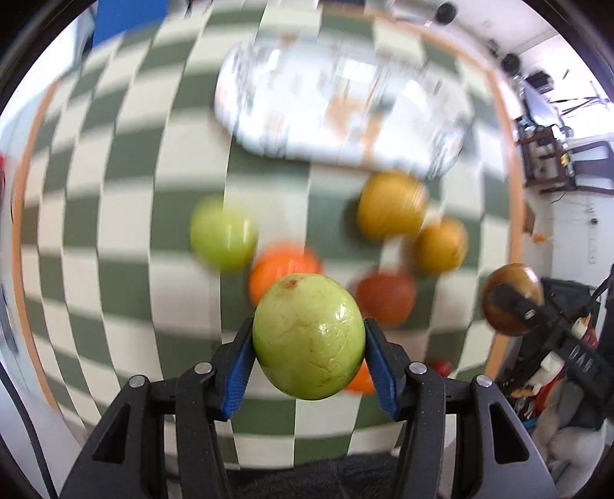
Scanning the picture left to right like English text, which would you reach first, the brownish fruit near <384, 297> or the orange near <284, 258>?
the orange
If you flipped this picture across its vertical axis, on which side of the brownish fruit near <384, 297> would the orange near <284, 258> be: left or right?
right
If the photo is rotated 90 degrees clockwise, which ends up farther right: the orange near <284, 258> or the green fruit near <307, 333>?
the orange
